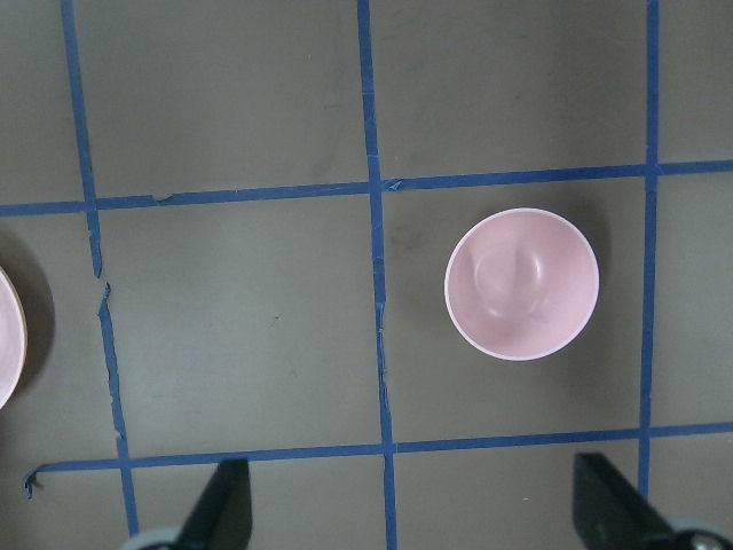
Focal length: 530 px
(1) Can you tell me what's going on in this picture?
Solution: Two pink round dishes, one cut off at the left edge, sit on a grey surface marked into a grid with blue tape, with dark gripper fingers showing at the bottom.
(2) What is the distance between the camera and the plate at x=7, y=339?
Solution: 45.8 cm
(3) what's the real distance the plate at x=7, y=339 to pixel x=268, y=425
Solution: 23.7 cm
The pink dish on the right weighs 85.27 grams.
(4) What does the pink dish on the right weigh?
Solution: The pink dish on the right weighs 85.27 grams.
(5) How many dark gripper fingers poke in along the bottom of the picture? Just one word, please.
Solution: Two
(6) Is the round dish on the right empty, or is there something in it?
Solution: It's empty
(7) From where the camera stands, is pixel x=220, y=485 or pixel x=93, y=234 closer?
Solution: pixel x=220, y=485
